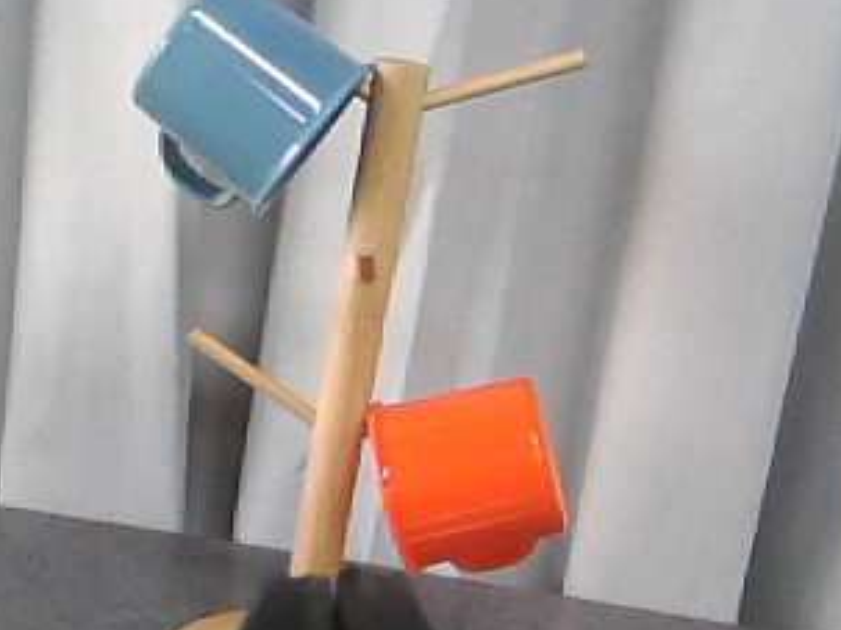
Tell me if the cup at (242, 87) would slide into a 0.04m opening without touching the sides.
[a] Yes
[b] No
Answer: b
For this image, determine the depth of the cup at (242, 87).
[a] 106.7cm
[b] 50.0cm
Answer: b
